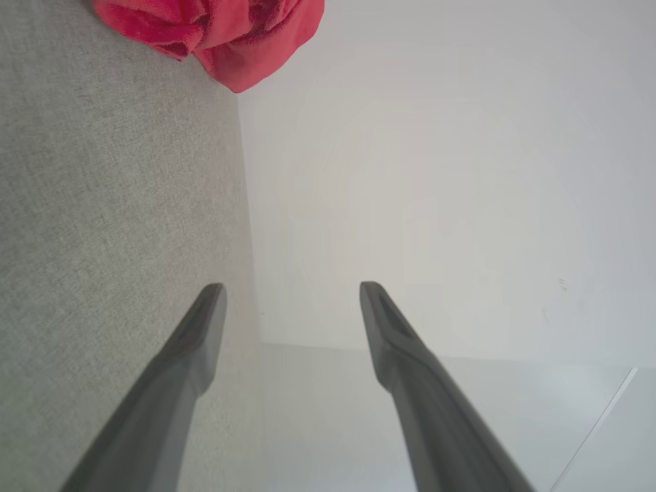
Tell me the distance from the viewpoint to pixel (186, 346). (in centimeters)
The camera is 7.5cm from pixel (186, 346).
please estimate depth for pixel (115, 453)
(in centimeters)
I'd say 5.1cm.
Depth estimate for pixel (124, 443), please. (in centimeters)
It's roughly 5.2cm from the lens.
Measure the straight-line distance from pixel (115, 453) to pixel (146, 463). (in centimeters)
They're about 0.5cm apart.
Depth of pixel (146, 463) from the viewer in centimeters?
Maybe 5.2cm.
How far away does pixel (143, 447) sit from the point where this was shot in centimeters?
Roughly 5.3cm from the viewpoint.
